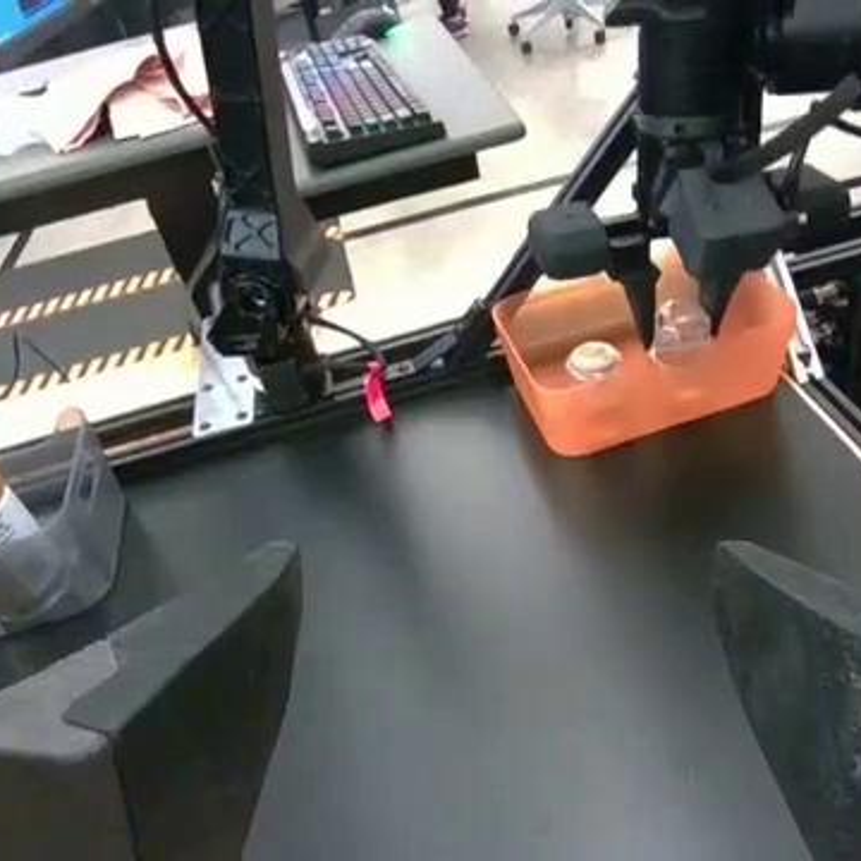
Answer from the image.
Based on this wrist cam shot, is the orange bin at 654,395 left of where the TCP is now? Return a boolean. false
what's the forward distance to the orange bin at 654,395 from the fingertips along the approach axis 39.8 centimeters
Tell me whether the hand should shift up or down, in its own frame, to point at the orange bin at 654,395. down
